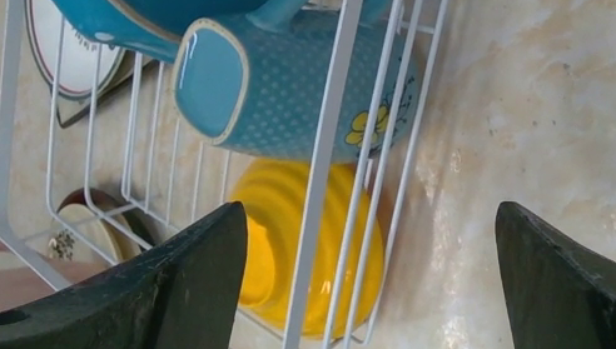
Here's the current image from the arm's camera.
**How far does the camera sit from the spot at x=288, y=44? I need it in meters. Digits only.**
0.230

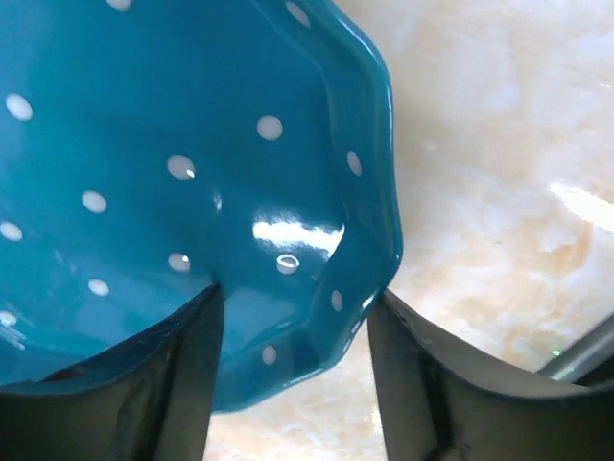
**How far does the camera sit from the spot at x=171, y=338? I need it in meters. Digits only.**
0.091

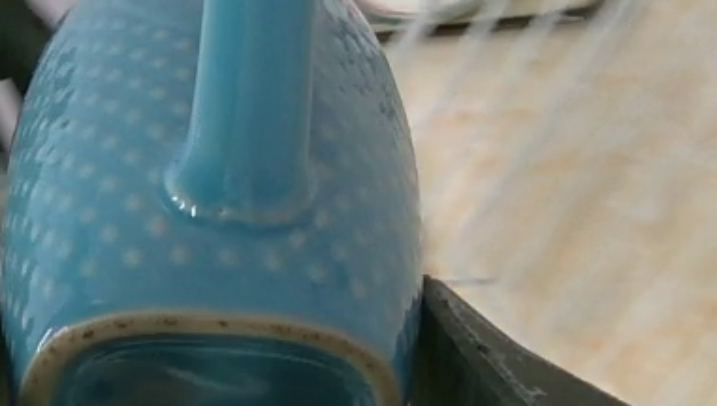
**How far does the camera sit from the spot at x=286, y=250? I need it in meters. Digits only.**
0.100

